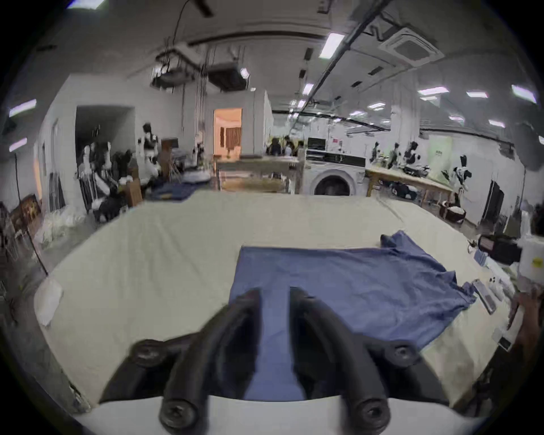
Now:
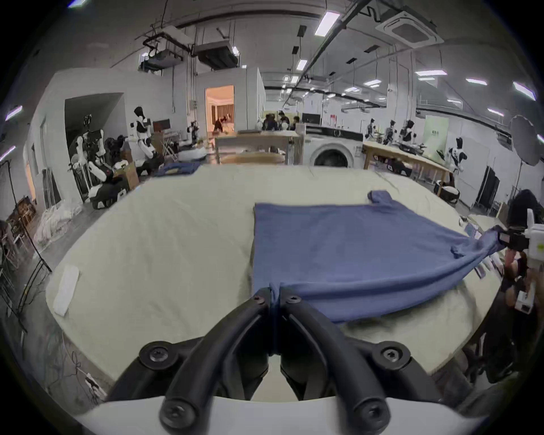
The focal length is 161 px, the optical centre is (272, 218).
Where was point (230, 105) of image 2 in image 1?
[238, 128]
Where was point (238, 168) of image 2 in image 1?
[231, 196]
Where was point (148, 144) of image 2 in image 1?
[154, 162]
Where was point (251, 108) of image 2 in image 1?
[258, 132]
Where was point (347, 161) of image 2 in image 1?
[349, 188]
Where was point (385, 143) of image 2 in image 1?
[389, 166]
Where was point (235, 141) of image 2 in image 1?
[237, 165]
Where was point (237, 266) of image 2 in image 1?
[203, 317]
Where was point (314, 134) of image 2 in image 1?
[314, 160]
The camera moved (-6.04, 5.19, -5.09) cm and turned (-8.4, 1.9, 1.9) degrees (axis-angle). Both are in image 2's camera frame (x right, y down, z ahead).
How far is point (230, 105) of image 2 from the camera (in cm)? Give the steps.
Match in image 1: (238, 128)
Lens distortion: too large to triangulate
Depth by eye ≈ 519.2 cm
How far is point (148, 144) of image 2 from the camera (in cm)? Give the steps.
Match in image 1: (154, 162)
Lens distortion: too large to triangulate
Depth by eye ≈ 254.4 cm
